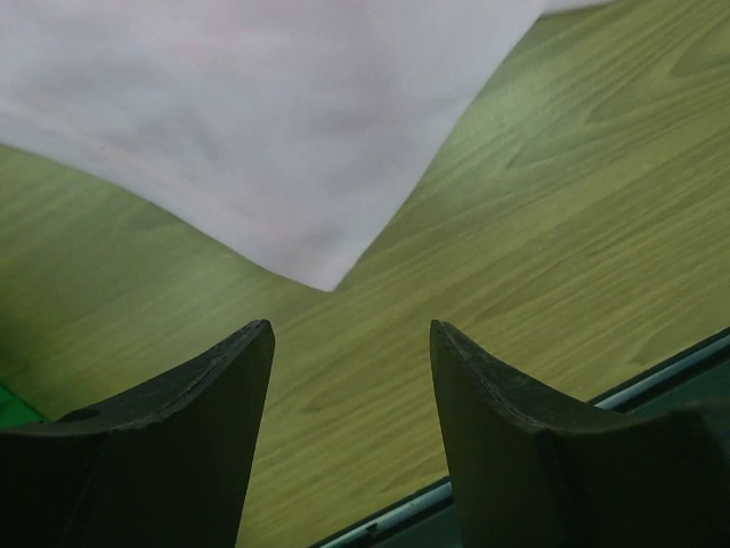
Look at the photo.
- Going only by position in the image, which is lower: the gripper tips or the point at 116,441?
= the point at 116,441
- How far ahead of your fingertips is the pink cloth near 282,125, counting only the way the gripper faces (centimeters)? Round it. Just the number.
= 9
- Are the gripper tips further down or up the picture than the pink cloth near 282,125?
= down
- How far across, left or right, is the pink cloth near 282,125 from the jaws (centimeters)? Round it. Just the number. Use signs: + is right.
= -3
